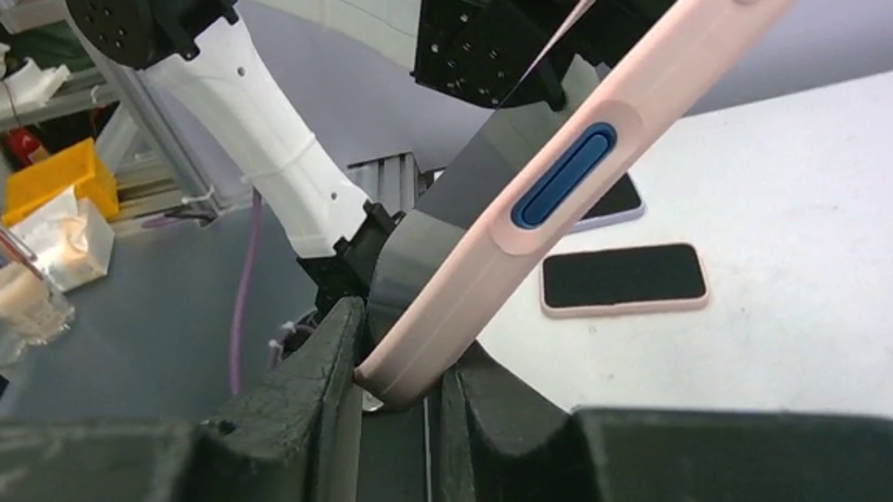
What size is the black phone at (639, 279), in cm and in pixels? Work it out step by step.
Actual size ≈ 14.8 cm
Edge pixels: (542, 287), (704, 274)
Size in the image = √((704 - 542)² + (287 - 274)²) = 163 px
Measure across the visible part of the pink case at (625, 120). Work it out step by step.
Actual size ≈ 1.2 cm
Edge pixels: (594, 90), (650, 144)
Size in the image = √((650 - 594)² + (144 - 90)²) = 78 px
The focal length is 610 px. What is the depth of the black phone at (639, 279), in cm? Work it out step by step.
Depth = focal length × actual size / size in the image = 610 × 14.8 / 163 = 55.4 cm
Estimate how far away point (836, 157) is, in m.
0.62
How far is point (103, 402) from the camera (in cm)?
66.0
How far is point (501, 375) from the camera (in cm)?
9.9
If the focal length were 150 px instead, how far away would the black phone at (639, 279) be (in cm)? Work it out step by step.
Depth = focal length × actual size / size in the image = 150 × 14.8 / 163 = 13.6 cm
